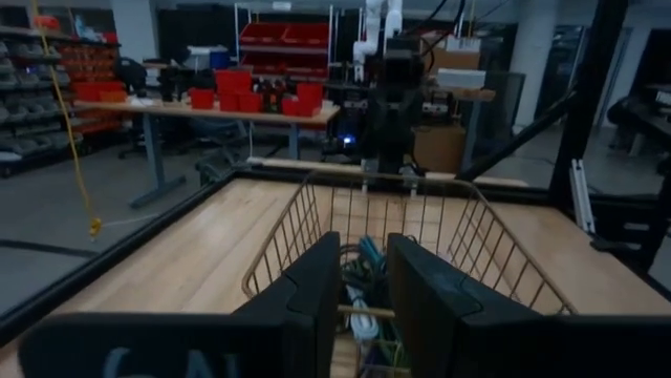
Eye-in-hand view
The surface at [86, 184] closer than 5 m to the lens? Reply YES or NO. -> YES
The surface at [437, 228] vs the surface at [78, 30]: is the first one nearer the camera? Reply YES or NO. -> YES
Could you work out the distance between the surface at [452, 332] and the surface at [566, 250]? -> ~0.62 m
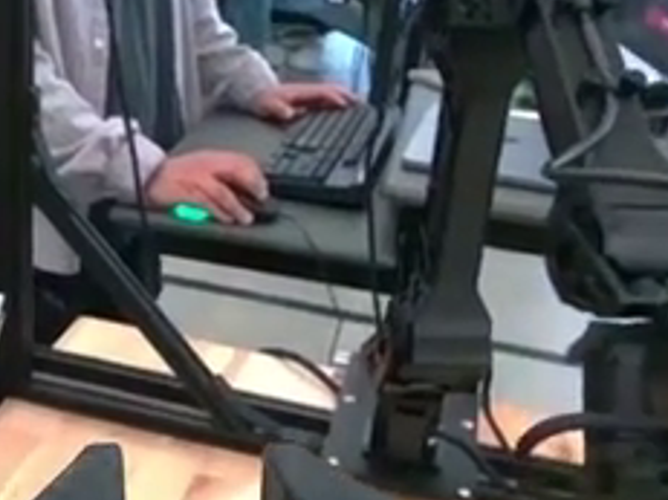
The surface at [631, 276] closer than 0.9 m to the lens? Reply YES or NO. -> YES
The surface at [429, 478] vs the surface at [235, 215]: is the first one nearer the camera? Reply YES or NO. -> YES
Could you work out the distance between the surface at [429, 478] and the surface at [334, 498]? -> ~0.74 m
